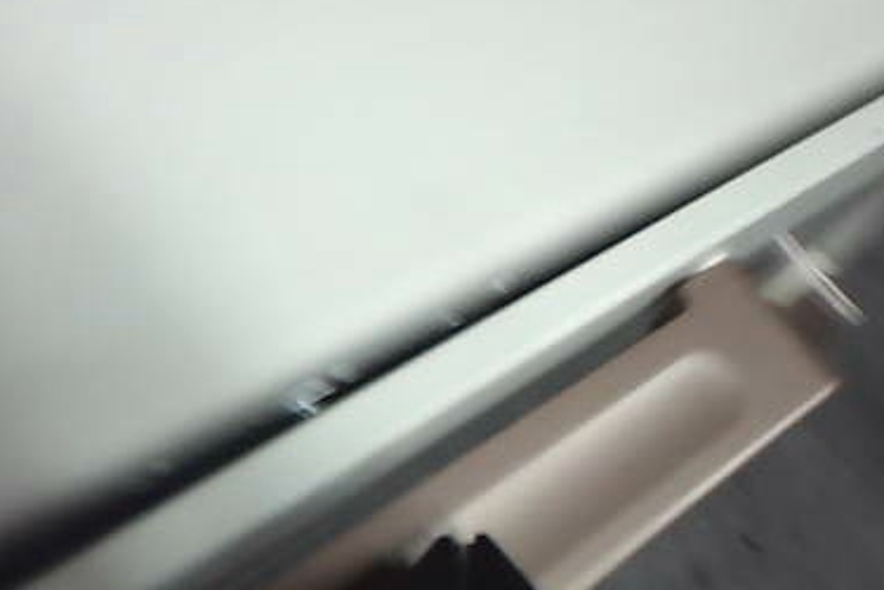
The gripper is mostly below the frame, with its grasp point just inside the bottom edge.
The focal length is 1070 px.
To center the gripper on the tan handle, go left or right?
Right
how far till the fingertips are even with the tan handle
1.7 cm
